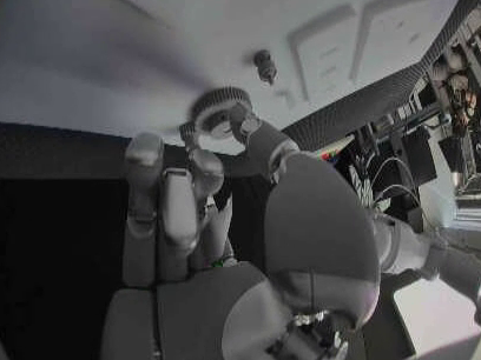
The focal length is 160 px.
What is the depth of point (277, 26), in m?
0.085
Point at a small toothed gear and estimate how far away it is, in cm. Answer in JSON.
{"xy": [211, 113], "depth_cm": 13.5}
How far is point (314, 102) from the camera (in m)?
0.207
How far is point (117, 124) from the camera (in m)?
0.116
